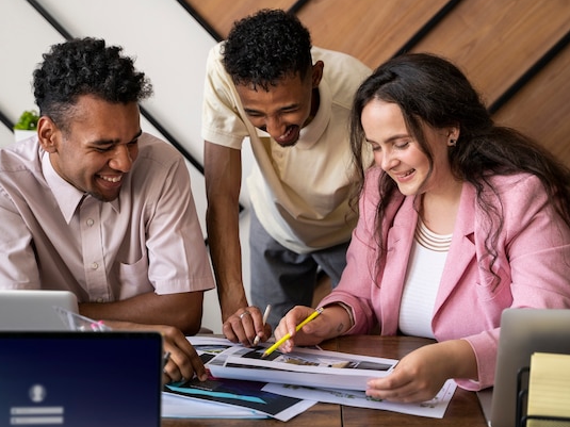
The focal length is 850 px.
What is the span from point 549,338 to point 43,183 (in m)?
1.17

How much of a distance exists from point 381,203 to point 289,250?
0.75 metres

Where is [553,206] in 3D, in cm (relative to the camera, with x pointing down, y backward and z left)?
(-1, -169, -53)

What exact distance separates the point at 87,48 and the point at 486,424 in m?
1.12

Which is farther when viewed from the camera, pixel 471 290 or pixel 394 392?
pixel 471 290

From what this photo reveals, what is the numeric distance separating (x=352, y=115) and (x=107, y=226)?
1.99ft

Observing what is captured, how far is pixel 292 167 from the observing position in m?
2.27

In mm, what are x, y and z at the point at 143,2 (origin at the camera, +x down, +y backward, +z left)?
(-732, -2940, 492)

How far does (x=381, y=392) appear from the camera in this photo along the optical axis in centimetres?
136

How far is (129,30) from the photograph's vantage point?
2.96m

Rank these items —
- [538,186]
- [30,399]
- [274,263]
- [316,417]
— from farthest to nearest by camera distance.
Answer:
[274,263], [538,186], [316,417], [30,399]

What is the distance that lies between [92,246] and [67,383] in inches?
38.5

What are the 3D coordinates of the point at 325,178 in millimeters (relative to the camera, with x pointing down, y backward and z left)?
(-94, -2273, -108)

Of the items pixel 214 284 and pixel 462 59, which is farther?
pixel 462 59

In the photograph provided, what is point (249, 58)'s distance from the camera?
192 centimetres

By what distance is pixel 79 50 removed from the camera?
1.81 m

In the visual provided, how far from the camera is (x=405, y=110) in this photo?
1.74 meters

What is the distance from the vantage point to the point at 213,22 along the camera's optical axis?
2938mm

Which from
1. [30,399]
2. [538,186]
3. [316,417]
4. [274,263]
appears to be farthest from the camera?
[274,263]

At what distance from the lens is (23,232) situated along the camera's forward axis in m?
1.85

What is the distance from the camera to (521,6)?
2.69 m

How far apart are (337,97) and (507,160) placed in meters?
0.60
